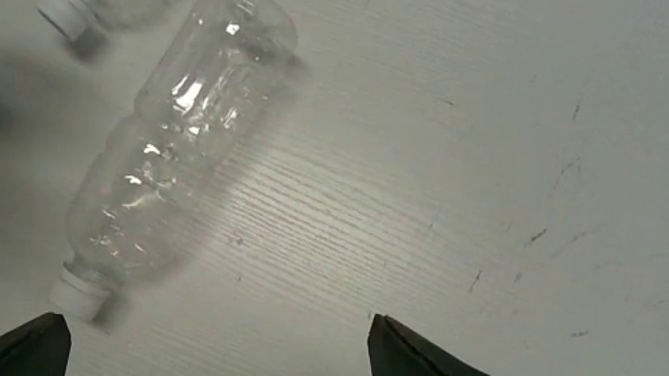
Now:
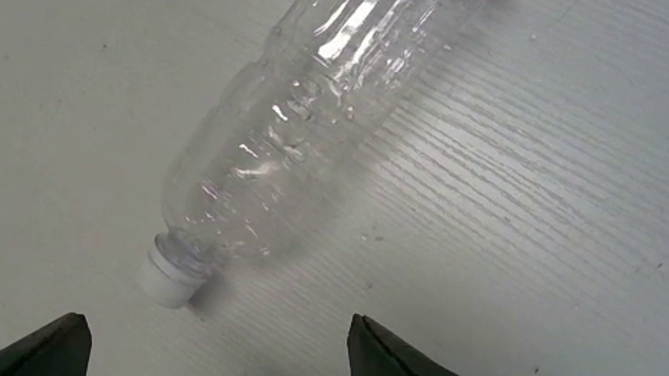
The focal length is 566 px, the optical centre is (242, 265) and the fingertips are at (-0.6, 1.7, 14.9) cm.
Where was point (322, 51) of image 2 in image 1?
[180, 102]
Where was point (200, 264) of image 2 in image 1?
[103, 281]
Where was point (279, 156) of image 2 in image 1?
[154, 189]
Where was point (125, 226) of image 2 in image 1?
[33, 265]
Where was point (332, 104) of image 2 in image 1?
[188, 146]
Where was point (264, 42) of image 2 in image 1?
[133, 102]
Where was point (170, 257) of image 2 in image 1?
[79, 272]
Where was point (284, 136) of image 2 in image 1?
[155, 173]
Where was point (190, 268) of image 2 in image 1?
[96, 281]
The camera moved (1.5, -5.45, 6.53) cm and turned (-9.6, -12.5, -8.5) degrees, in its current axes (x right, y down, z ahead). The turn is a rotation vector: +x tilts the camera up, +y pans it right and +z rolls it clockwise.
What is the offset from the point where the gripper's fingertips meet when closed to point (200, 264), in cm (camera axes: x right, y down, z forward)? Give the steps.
Same point in image 1: (103, 281)
Lens distortion: small
Without the rotation = (103, 281) rotated by (9.6, 12.5, 8.5) degrees = (234, 175)
Parallax in y = 175 - 264 = -89 px
Pixels from centre = 175 - 265 = -90 px
Depth = (focal length · move down - pixels from centre · move ahead) / parallax = (566 · (-5.45) - (-90) · 6.53) / (-89) = (-3084.7 - (-587.7)) / (-89) = -2497 / (-89) = 28.1 cm
Right of the camera = (x - centre x) · depth / focal length = (200 - 242) · 28.1 / 566 = -2.1 cm
Down from the camera = (y - centre y) · depth / focal length = (264 - 265) · 28.1 / 566 = 0.0 cm
Offset = (right, down, depth) - fingertips = (-2.1, 0.0, 28.1) - (-0.6, 1.7, 14.9) = (-1.5, -1.7, 13.2) cm
Would closing now pinch that exact spot? no
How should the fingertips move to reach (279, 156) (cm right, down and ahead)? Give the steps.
Same point in image 1: (154, 189)
Lens distortion: small
Without the rotation = (154, 189) rotated by (9.6, 12.5, 8.5) degrees = (297, 87)
Parallax in y = 87 - 156 = -69 px
Pixels from centre = 87 - 265 = -178 px
Depth = (focal length · move down - pixels from centre · move ahead) / parallax = (566 · (-5.45) - (-178) · 6.53) / (-69) = (-3084.7 - (-1162.34)) / (-69) = -1922.36 / (-69) = 27.9 cm
Right of the camera = (x - centre x) · depth / focal length = (279 - 242) · 27.9 / 566 = 1.8 cm
Down from the camera = (y - centre y) · depth / focal length = (156 - 265) · 27.9 / 566 = -5.4 cm
Offset = (right, down, depth) - fingertips = (1.8, -5.4, 27.9) - (-0.6, 1.7, 14.9) = (2.4, -7.1, 13.0) cm
Would closing now pinch that exact spot? no
